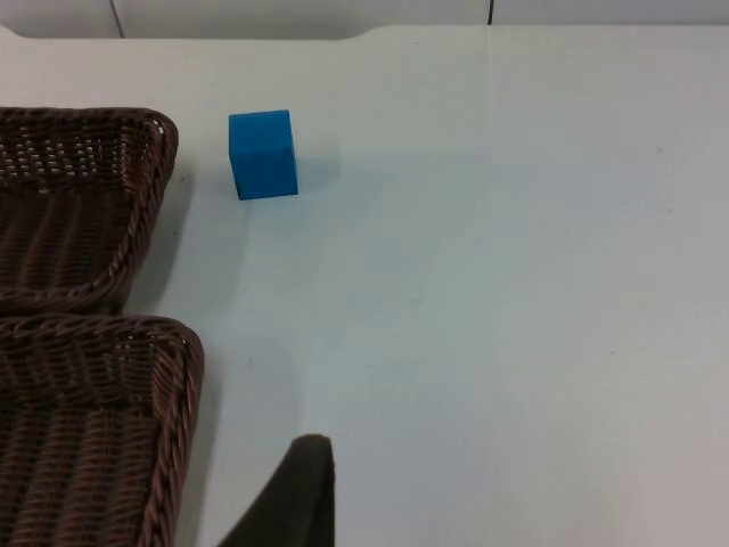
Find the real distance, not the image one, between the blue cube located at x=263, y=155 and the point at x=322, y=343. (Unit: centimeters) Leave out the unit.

16

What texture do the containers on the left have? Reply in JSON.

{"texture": "woven"}

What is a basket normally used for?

It is used for holding or carrying things.

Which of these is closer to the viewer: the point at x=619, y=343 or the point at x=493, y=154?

point at x=619, y=343

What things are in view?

Two brown baskets, a blue cube, a white tabletop and a dark gripper tip.

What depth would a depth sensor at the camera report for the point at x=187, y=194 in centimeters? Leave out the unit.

58

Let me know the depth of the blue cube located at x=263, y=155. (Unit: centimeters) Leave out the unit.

54

